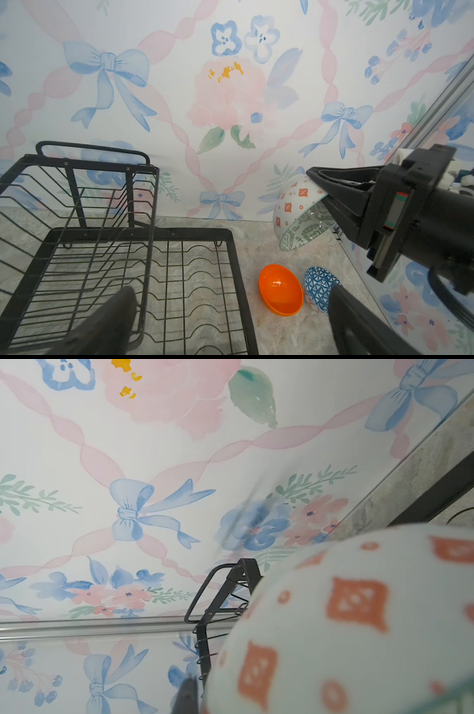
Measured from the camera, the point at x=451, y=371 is 0.382 m away.
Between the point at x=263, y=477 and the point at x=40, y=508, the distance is 0.329 m.
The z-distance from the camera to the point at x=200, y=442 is 0.386 m.
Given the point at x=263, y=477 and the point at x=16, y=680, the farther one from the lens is the point at x=16, y=680.
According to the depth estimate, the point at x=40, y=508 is 0.418 m from the camera.
